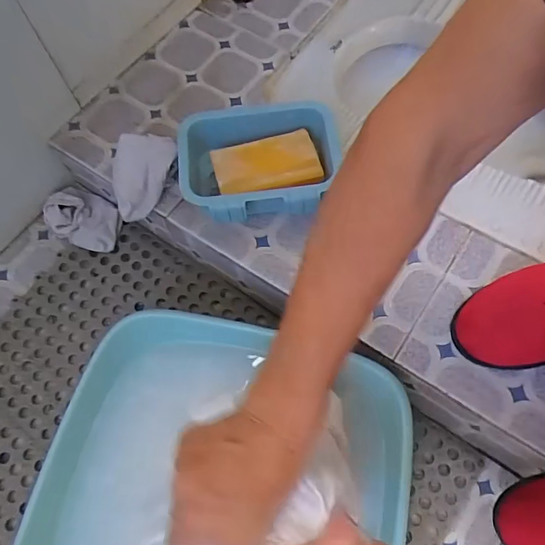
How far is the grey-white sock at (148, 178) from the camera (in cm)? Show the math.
Edges: (151, 134), (127, 222)
True size ≈ 10.4 cm
Size in pixels = √((151 − 127)² + (222 − 134)²) = 91 px
Focal length ≈ 470 px
Distance from the camera = focal length × true size / size in pixels = 470 × 10.4 / 91 = 53.7 cm
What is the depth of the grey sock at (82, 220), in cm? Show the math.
Edges: (44, 204), (117, 234)
True size ≈ 10.5 cm
Size in pixels = √((117 − 44)² + (234 − 204)²) = 79 px
Distance from the camera = focal length × true size / size in pixels = 470 × 10.5 / 79 = 62.5 cm
